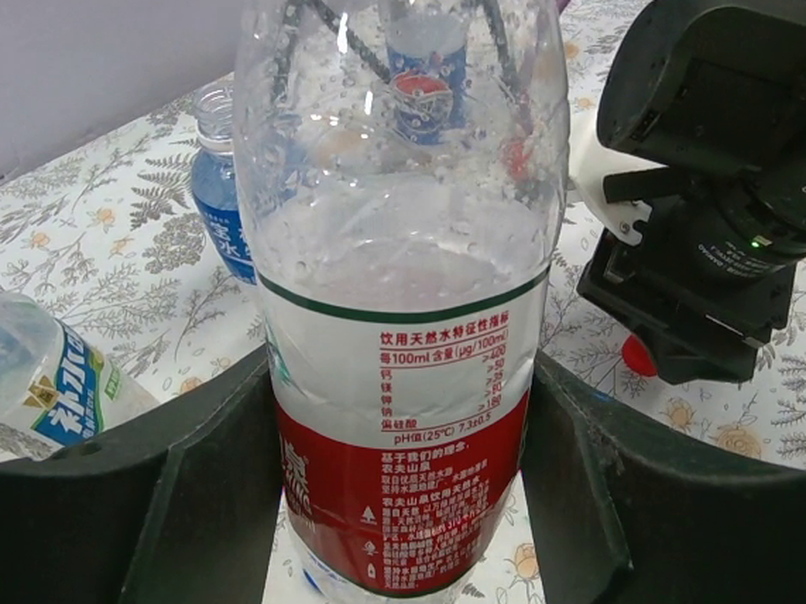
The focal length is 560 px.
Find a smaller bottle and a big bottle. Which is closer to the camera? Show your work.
Smaller bottle: pixel (212, 168), depth ≈ 27.1 cm
Big bottle: pixel (400, 65), depth ≈ 6.9 cm
Compare the depths: 6.9 < 27.1
Answer: big bottle
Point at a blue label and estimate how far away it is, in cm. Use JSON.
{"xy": [74, 419], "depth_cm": 28.0}
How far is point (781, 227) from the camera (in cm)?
22.9
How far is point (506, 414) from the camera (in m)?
0.092
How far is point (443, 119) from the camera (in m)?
0.071
